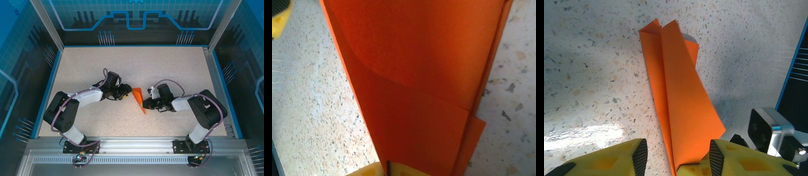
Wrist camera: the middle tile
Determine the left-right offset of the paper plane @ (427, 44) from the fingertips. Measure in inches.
Right: 0.7 inches
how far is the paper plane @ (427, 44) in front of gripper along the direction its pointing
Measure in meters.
0.027 meters
